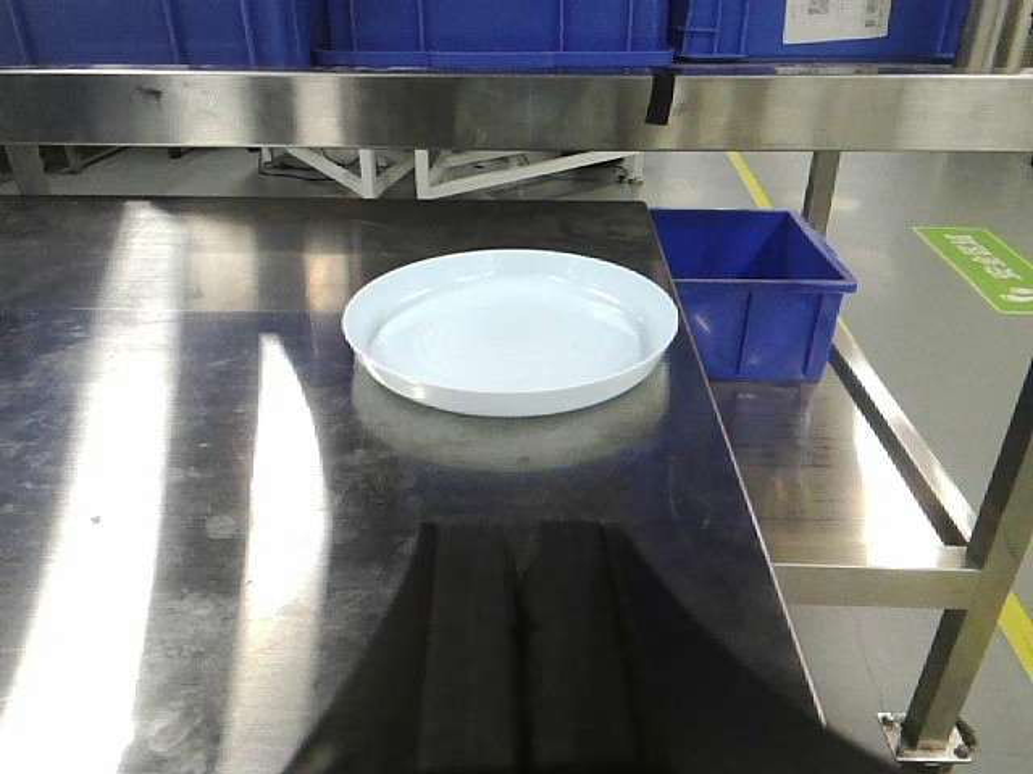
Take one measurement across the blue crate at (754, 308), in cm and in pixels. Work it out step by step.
Actual size ≈ 22.5 cm
Edge pixels: (754, 212), (754, 378)
Apparent size = 378 − 212 = 166 px
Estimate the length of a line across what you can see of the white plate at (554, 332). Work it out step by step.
Actual size ≈ 17.9 cm
Edge pixels: (344, 332), (673, 332)
Apparent size = 673 − 344 = 329 px
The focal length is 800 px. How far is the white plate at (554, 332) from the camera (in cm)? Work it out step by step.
Distance = focal length × actual size / apparent size = 800 × 17.9 / 329 = 43.5 cm
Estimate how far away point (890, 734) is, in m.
1.041
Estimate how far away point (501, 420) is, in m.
0.388
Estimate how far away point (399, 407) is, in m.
0.398
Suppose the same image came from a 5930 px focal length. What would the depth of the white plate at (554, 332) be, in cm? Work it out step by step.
Distance = focal length × actual size / apparent size = 5930 × 17.9 / 329 = 322.6 cm
